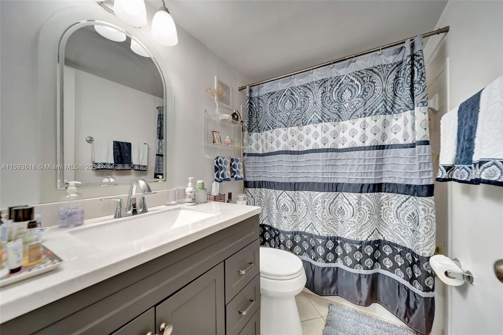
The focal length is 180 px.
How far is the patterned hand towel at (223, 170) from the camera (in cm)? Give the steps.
Opposite edges: (219, 156), (221, 182)
True size ~ 24.1 cm
Apparent size = sqrt((221 - 219)**2 + (182 - 156)**2) = 26 px
Depth = focal length * true size / apparent size = 180 * 24.1 / 26 = 166.8 cm
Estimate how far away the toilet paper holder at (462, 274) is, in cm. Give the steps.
Opposite edges: (445, 272), (474, 281)
True size ~ 16.4 cm
Apparent size = sqrt((474 - 445)**2 + (281 - 272)**2) = 30 px
Depth = focal length * true size / apparent size = 180 * 16.4 / 30 = 98.4 cm
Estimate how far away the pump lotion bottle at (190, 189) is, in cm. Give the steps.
Opposite edges: (190, 177), (190, 205)
True size ~ 19.3 cm
Apparent size = 205 - 177 = 28 px
Depth = focal length * true size / apparent size = 180 * 19.3 / 28 = 124.1 cm
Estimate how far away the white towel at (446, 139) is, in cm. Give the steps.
Opposite edges: (450, 110), (445, 181)
True size ~ 38.3 cm
Apparent size = sqrt((450 - 445)**2 + (181 - 110)**2) = 71 px
Depth = focal length * true size / apparent size = 180 * 38.3 / 71 = 97.1 cm
